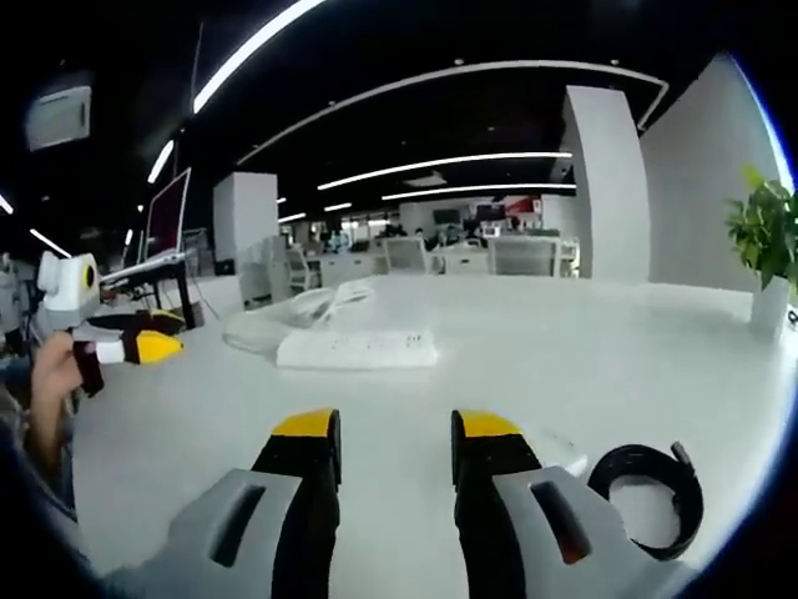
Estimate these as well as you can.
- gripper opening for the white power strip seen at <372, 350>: 2 in.
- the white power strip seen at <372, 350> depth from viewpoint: 12 in.
